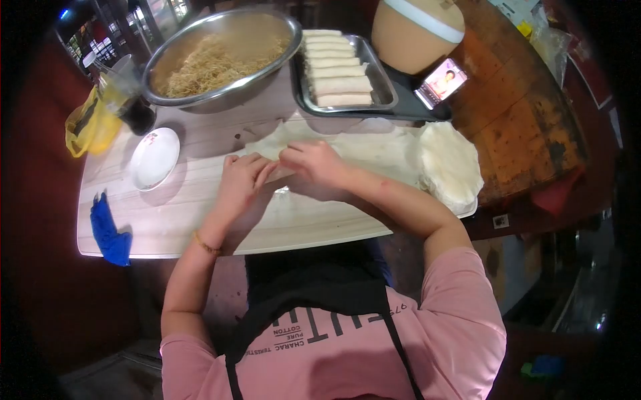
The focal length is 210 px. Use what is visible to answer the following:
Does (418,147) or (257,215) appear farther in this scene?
(418,147)

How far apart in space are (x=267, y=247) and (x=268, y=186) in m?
0.112

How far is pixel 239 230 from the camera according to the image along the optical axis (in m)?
0.345

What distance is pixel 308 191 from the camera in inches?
15.51

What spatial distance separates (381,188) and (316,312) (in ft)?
0.740

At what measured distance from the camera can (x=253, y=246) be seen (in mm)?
362

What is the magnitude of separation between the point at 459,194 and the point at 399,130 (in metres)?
0.211

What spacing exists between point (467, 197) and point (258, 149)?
48.1 cm

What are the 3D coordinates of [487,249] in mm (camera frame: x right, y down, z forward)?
(1458, 424, 1247)

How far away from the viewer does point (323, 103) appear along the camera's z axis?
371 mm

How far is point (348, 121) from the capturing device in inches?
17.22

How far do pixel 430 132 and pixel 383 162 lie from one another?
0.147m

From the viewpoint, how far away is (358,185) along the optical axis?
1.143 ft

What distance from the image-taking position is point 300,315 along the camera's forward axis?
0.228 metres

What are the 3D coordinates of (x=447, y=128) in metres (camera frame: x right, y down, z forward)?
(0.338, -0.185, 0.427)

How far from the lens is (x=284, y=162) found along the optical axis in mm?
342

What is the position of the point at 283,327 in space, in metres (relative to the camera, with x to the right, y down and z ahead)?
(-0.040, 0.155, 0.213)

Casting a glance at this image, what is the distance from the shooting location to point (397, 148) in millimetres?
440

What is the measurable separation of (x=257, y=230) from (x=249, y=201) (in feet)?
0.210
